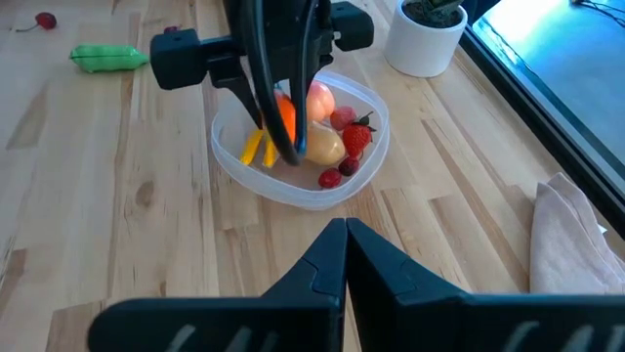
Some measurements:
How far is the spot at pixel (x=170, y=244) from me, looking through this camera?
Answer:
The spot at pixel (x=170, y=244) sits about 29.9 cm away.
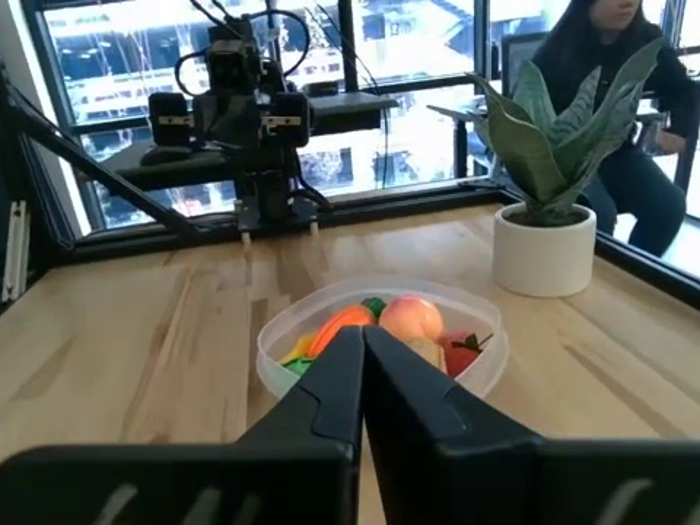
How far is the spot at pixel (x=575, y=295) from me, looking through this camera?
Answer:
The spot at pixel (x=575, y=295) sits about 51.8 cm away.
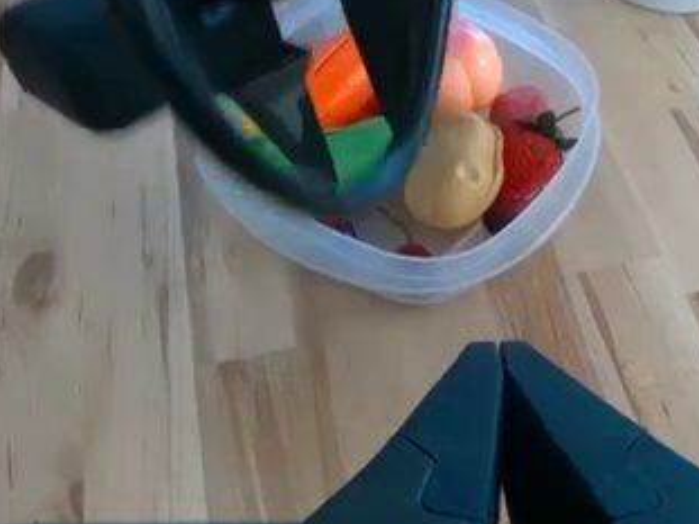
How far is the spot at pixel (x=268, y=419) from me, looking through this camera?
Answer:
The spot at pixel (x=268, y=419) sits about 30.6 cm away.
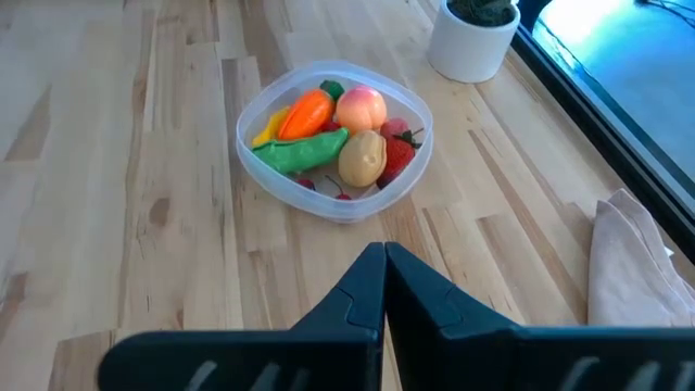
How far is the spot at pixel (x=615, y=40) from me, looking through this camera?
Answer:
The spot at pixel (x=615, y=40) sits about 171.9 cm away.
